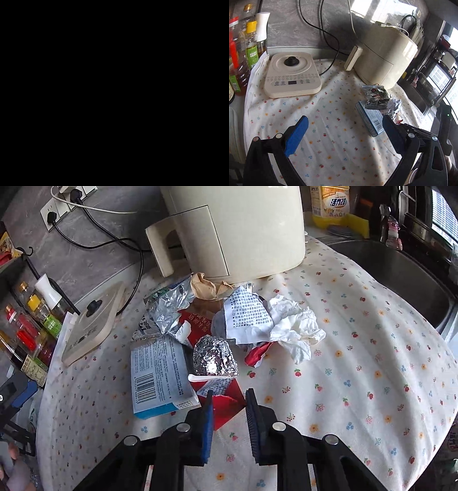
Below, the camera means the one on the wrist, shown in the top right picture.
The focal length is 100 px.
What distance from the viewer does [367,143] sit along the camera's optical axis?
0.205m

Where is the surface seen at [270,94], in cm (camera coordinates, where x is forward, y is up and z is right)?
(18.2, -0.6, -18.0)

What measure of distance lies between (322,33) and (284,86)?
0.277 meters

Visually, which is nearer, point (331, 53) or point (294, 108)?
point (294, 108)

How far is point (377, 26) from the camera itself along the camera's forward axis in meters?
0.275

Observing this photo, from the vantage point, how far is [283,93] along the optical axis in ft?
0.657

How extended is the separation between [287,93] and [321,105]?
9.3cm

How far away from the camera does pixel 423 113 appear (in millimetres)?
418

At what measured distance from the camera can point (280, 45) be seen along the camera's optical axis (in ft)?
0.954

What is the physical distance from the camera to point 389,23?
0.825 ft

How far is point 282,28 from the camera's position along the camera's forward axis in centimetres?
24.3

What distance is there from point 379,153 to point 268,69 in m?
0.397

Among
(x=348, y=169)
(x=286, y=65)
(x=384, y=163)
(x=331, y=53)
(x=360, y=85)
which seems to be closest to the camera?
(x=348, y=169)

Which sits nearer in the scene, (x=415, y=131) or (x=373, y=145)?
(x=415, y=131)

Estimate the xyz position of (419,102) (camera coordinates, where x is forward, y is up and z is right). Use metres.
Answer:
(0.590, -0.086, 0.613)

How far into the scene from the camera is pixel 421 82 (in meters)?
0.602

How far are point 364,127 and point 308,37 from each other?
0.394 metres

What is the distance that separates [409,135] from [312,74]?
0.923 ft

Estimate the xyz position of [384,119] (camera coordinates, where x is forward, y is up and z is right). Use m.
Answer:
(0.103, -0.033, 0.049)

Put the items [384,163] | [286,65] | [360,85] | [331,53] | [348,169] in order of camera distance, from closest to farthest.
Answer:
1. [348,169]
2. [384,163]
3. [286,65]
4. [360,85]
5. [331,53]

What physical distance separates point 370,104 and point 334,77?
16.9 cm

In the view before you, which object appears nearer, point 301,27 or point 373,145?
point 373,145

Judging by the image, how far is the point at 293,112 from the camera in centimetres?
19.9
